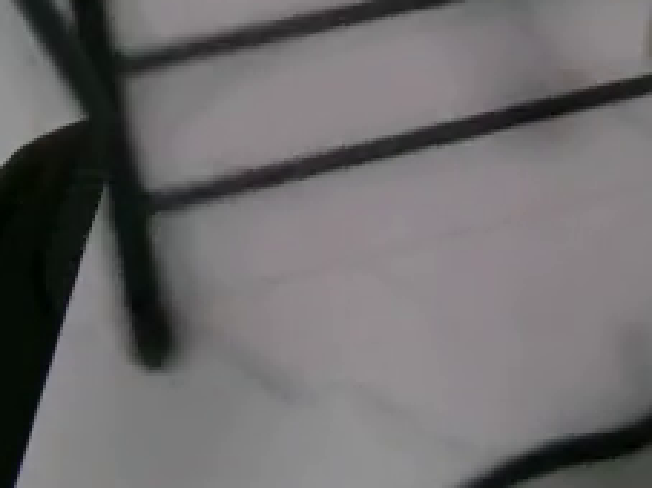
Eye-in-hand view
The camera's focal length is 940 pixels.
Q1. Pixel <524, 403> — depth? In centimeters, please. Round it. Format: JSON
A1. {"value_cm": 76}

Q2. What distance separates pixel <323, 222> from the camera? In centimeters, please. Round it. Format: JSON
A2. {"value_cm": 82}

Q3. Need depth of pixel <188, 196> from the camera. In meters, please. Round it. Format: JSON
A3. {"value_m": 0.82}

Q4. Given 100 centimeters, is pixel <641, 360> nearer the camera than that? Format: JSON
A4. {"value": true}

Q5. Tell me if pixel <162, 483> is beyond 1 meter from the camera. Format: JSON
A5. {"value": false}

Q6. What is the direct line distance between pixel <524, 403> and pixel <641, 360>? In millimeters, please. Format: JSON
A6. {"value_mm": 107}

